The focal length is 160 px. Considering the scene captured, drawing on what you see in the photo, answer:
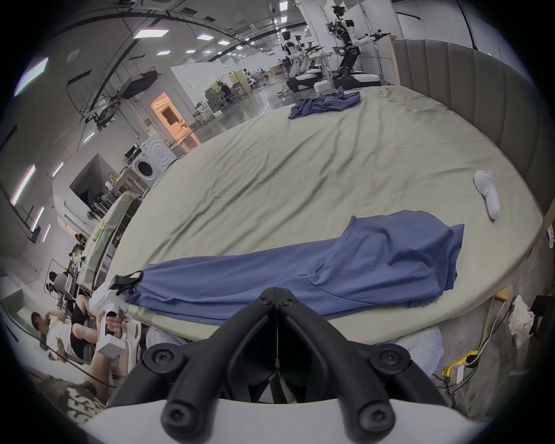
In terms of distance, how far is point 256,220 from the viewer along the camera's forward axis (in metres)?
0.36

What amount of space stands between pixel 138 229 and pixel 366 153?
1.03 meters

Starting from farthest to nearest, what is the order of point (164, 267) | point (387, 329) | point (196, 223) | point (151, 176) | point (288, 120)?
point (151, 176)
point (288, 120)
point (196, 223)
point (164, 267)
point (387, 329)

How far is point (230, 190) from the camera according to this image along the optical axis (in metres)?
0.47

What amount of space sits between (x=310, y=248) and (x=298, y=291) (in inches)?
2.93

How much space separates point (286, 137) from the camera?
56.3 cm

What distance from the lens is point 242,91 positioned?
5.19 meters

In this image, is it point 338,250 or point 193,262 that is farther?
point 193,262

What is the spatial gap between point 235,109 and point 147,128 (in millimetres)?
4348

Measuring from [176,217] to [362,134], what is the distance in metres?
0.68

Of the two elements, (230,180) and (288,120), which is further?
(288,120)

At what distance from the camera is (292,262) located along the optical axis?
10.31 inches

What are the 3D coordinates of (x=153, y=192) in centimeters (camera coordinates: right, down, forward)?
(-85.0, -21.0, 91.6)

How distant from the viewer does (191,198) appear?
56.2 cm

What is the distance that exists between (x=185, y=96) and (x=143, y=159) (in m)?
4.94

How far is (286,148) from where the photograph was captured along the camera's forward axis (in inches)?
19.96

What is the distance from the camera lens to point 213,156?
751mm

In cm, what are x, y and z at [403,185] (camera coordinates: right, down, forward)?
(25.8, -7.7, 26.8)

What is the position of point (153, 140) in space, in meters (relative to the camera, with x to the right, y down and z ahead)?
(-2.207, -1.468, 2.151)

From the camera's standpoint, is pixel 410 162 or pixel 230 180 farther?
pixel 230 180

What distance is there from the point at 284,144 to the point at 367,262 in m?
0.47

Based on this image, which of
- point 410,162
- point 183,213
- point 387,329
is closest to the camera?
point 387,329

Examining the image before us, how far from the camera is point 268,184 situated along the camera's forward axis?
0.42m
